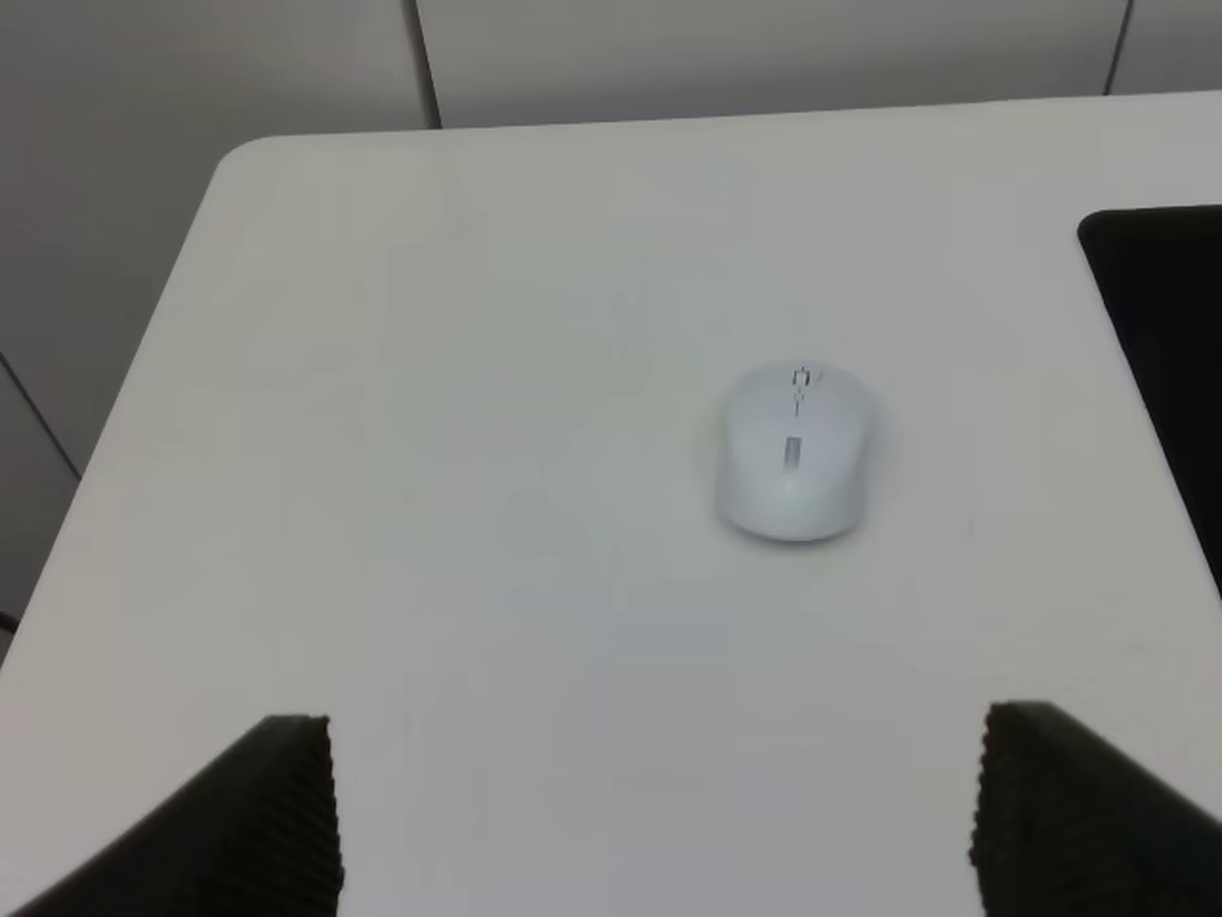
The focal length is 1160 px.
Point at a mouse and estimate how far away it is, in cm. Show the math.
Pixel: (799, 419)
Edge pixels: (725, 443), (864, 458)
Size in pixels = √((864 − 725)² + (458 − 443)²) = 140 px
Physical size ≈ 5.7 cm
Distance from the camera = focal length × physical size / size in pixels = 1160 × 5.7 / 140 = 47.2 cm
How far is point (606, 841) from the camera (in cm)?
39.2
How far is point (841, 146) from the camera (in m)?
0.649
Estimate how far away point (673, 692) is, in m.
0.428
